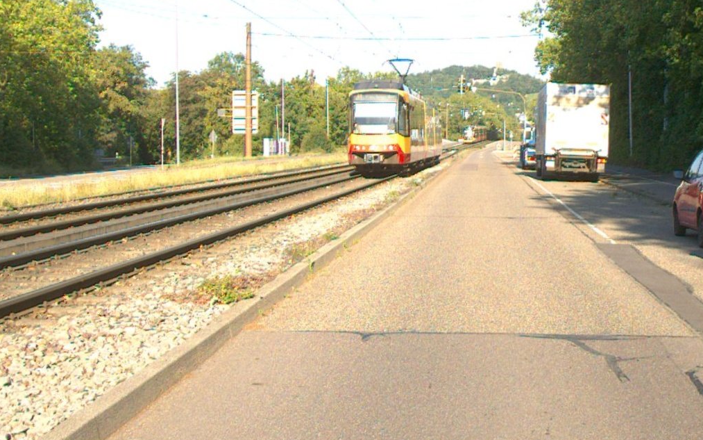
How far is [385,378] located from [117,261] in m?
7.52

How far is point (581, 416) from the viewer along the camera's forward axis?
6.33m

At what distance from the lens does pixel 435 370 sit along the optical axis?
25.0 feet

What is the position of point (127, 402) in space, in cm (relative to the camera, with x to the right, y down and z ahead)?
(-120, 93, 624)

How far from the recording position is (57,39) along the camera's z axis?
71116mm

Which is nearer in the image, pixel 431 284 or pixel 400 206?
pixel 431 284

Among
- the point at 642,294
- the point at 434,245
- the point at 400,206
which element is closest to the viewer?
the point at 642,294

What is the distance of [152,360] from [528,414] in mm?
2450

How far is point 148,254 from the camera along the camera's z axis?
15142mm

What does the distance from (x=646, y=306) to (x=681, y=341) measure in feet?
6.27

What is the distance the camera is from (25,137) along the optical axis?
73033 millimetres

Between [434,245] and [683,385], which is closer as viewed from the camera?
[683,385]

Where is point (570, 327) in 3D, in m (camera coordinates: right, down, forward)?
(1.85, 0.86, 9.42)

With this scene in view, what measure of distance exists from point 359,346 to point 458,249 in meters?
7.58

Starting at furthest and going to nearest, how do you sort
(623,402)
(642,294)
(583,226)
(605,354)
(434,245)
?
(583,226) → (434,245) → (642,294) → (605,354) → (623,402)

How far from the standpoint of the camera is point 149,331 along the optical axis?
8360 millimetres

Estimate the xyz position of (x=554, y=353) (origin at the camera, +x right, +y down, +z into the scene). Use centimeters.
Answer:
(149, 93, 822)

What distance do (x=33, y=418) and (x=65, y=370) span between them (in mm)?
1443

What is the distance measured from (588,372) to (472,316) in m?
2.42

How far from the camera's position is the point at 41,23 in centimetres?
7087

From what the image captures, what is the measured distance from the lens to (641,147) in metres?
62.2

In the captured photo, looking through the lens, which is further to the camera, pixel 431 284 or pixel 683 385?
pixel 431 284

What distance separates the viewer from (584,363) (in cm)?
776
